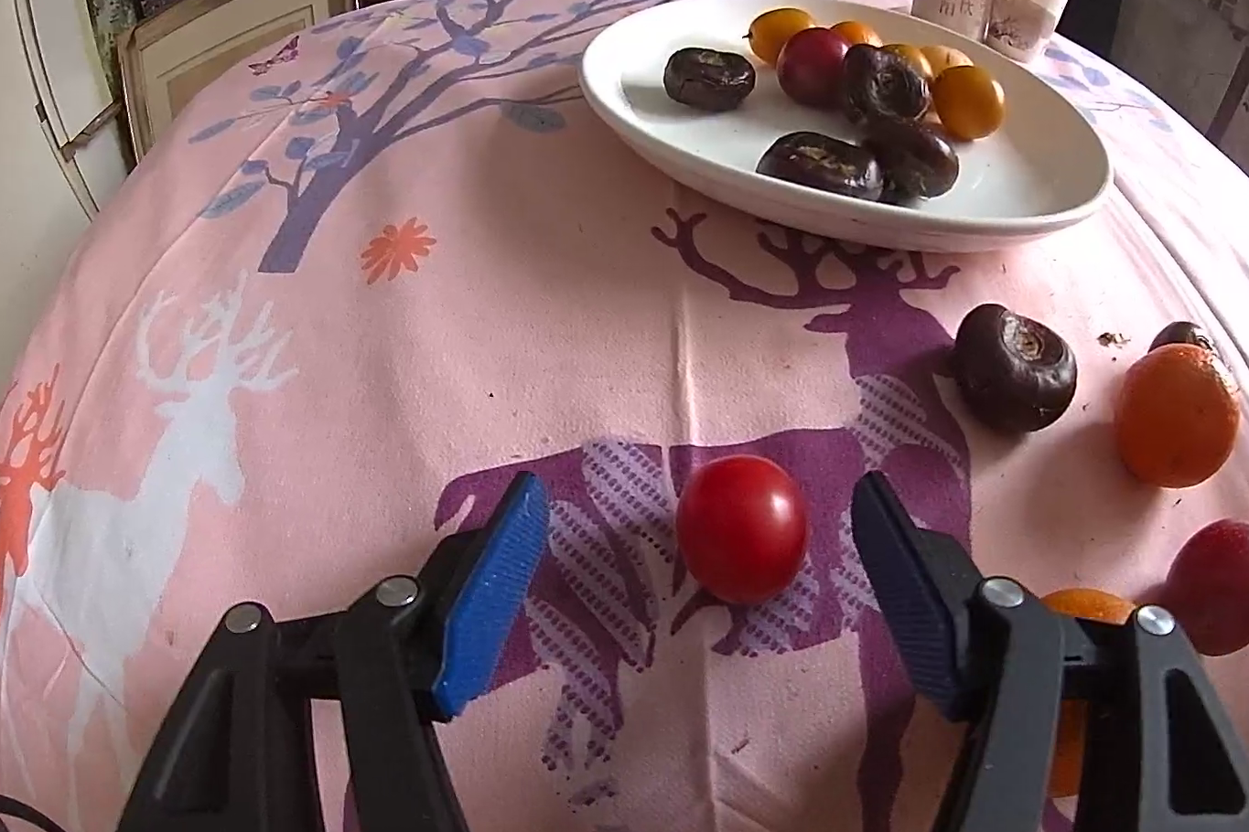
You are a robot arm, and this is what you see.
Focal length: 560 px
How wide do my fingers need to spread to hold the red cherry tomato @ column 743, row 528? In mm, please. 27 mm.
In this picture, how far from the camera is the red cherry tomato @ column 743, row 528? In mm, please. 103 mm.
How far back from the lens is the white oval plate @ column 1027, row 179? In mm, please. 229 mm.
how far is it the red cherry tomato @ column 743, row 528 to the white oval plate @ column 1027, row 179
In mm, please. 225 mm.
